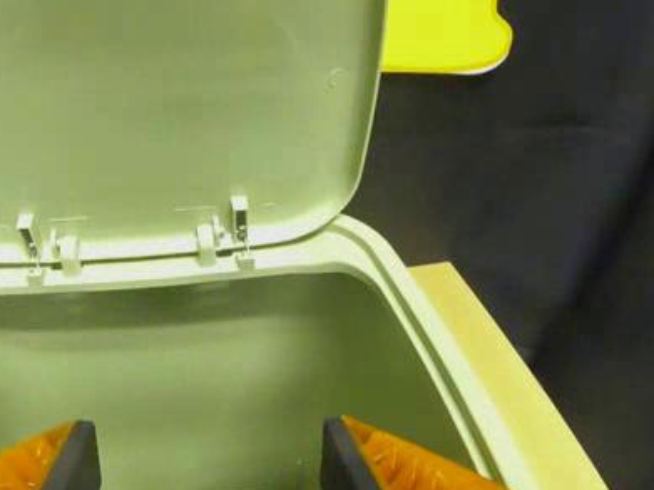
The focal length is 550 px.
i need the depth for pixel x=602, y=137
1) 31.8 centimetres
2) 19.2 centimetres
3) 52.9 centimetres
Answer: 3) 52.9 centimetres
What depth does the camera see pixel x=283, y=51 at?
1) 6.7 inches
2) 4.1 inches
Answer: 1) 6.7 inches
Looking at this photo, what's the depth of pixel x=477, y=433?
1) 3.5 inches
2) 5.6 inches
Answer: 2) 5.6 inches
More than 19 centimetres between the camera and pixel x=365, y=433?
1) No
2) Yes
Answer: 1) No
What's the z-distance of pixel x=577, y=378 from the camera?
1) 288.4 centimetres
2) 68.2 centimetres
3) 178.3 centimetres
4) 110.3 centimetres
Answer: 2) 68.2 centimetres
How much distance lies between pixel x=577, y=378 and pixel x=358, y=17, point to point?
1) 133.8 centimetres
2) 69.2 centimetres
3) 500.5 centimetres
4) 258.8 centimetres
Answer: 2) 69.2 centimetres
